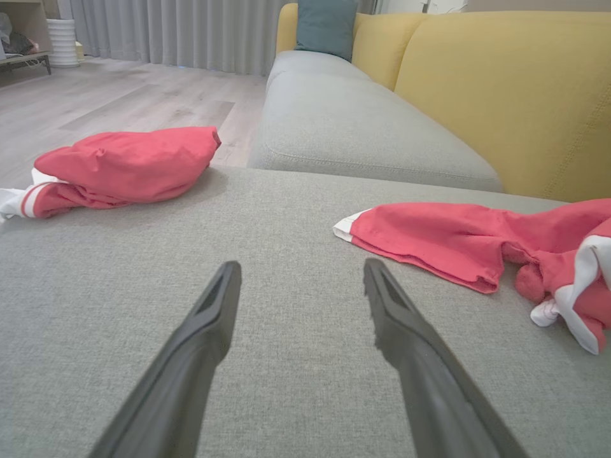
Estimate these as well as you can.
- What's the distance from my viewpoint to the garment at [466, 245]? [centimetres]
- 29.3 cm
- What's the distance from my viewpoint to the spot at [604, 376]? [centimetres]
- 21.2 cm
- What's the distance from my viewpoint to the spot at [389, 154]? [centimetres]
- 65.8 cm
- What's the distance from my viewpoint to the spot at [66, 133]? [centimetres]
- 142.8 cm
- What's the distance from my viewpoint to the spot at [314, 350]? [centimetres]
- 20.4 cm
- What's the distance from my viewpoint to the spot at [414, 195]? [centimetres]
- 42.4 cm
